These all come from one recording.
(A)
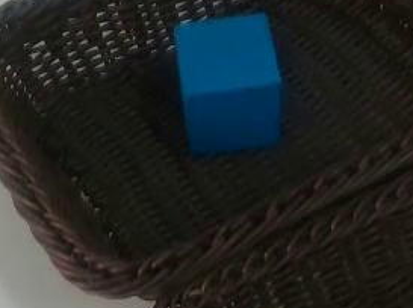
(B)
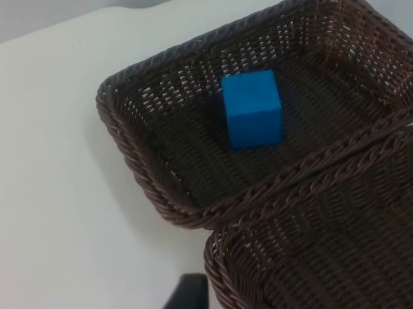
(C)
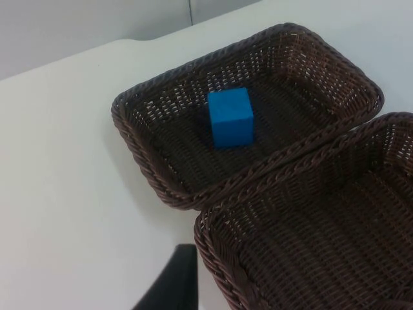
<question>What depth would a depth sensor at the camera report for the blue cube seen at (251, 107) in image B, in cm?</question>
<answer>46.1 centimetres</answer>
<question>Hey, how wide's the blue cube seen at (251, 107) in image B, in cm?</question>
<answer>5.0 centimetres</answer>
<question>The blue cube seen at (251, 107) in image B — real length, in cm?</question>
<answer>7.1 centimetres</answer>
